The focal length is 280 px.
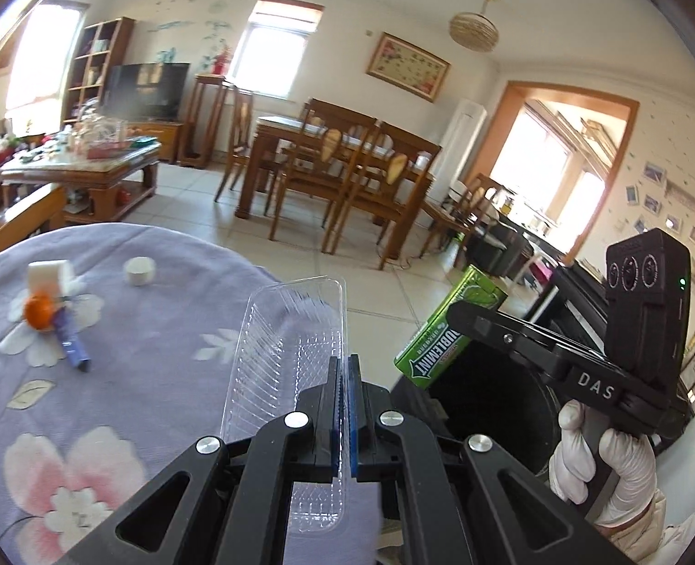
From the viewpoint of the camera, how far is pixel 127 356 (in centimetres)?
18.6

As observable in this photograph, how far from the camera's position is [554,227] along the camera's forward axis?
3.528 metres

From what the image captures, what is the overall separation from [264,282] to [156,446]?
0.737ft

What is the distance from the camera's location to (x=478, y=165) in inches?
130.62

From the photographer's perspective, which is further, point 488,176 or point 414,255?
point 488,176

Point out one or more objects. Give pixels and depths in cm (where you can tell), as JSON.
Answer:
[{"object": "black trash bin", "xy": [484, 402], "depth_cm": 43.6}, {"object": "clear plastic tray", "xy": [286, 356]}, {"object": "purple flowered tablecloth", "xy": [120, 338], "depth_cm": 19.6}, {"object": "white cap", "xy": [139, 271], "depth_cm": 25.3}, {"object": "purple wrapper", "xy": [70, 342]}, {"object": "orange ball", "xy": [38, 310]}]

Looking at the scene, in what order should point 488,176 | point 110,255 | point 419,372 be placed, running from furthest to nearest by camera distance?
point 488,176 > point 110,255 > point 419,372

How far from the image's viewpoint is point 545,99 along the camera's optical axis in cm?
228.2

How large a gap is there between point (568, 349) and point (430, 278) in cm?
234.4

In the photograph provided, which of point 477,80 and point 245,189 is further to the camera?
point 477,80

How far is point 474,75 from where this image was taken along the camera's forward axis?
2.802 metres

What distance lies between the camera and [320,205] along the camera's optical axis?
2844 millimetres

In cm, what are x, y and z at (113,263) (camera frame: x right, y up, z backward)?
(-28.5, 2.7, -25.8)

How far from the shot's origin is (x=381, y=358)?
137.8 cm

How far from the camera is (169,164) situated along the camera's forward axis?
2597mm

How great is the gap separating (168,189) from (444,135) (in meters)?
3.265

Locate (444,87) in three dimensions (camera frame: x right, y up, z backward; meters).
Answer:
(1.271, 2.582, -2.931)

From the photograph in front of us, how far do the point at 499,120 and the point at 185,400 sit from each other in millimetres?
4153
